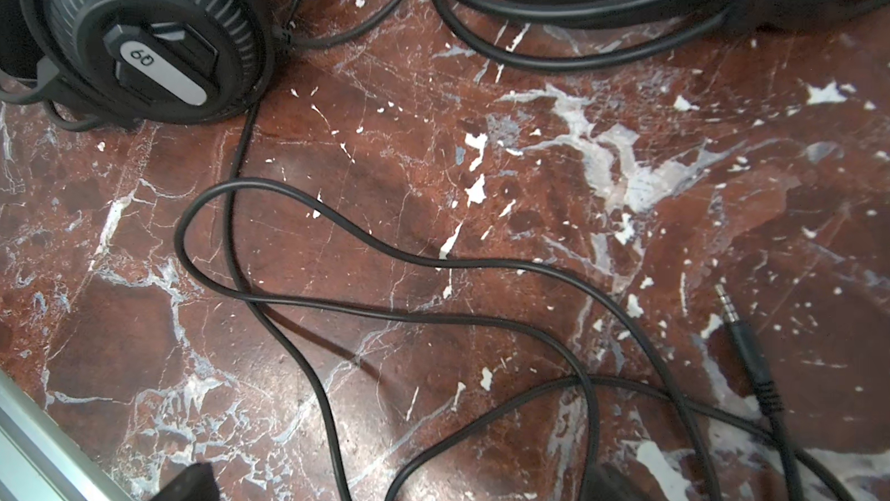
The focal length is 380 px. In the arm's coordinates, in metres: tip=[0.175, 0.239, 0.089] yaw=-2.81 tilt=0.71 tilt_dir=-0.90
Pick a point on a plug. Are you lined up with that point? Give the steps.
Plug: pixel (741, 335)
Spot straight below the gripper: (439, 420)
Gap right in the picture ≈ 0.115 m
Gap up in the picture ≈ 0.034 m
Picture right, in the arm's axes = (cos(yaw), sin(yaw)) = (cos(-2.81), sin(-2.81)) = (-0.946, -0.326)
Picture up, in the arm's axes = (-sin(yaw), cos(yaw)) = (0.326, -0.946)
Move = gap right × picture right + gap up × picture up = 0.115 × (-0.946, -0.326) + 0.034 × (0.326, -0.946) = (-0.098, -0.070) m
New position = tip + move = (0.175, 0.239) + (-0.098, -0.070) = (0.077, 0.169) m
Distance to move = √((-0.098)² + (-0.070)²) = 0.120 m
Lined up (within 0.02 m)? 0.120 ≥ 0.02, so no
